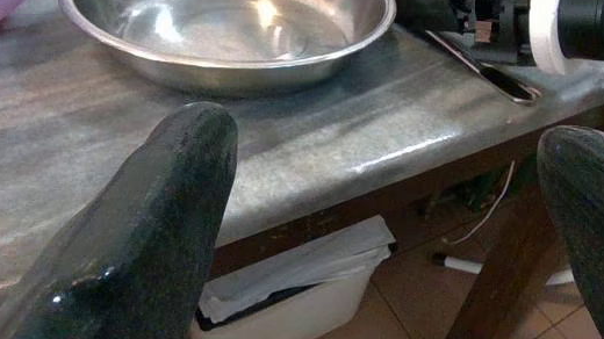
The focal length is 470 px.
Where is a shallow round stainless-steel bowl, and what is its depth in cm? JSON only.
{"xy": [213, 14], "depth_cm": 26.8}
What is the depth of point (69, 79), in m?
0.212
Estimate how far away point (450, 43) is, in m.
0.277
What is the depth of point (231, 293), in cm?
65.1
